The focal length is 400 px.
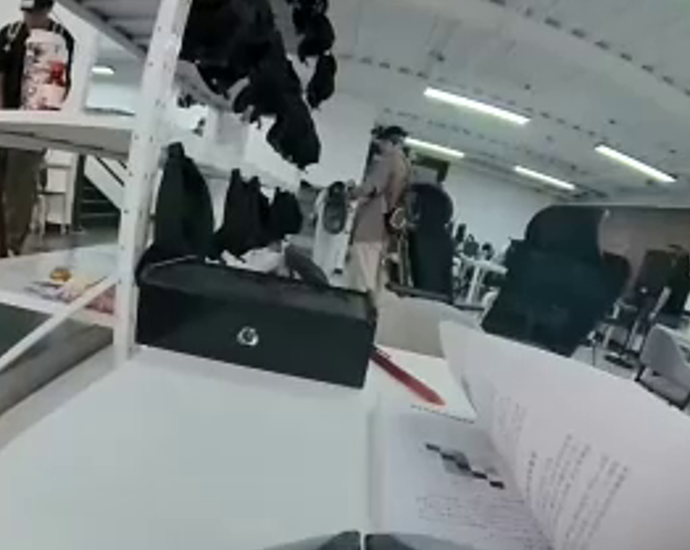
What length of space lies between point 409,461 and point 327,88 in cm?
232.5

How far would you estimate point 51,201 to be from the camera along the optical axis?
3.502m

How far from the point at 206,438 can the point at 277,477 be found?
61 millimetres

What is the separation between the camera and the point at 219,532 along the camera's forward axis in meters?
0.171

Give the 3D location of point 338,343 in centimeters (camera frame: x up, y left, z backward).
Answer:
(-6.5, 0.6, -37.3)

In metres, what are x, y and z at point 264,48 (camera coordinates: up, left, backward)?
(0.493, 0.172, -0.815)

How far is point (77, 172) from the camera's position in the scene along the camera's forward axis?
11.864 feet

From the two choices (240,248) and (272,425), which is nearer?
(272,425)

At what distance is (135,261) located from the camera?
605mm

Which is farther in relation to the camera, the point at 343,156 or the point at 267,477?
the point at 343,156

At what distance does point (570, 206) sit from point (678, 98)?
3185mm

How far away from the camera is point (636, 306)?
14.174ft

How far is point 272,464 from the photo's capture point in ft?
0.779

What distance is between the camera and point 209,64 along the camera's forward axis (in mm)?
705

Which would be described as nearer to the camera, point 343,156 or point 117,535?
point 117,535

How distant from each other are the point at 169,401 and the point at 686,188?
20.146 feet

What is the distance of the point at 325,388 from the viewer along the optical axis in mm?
367

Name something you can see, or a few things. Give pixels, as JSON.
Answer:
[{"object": "raised page", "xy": [614, 464]}]
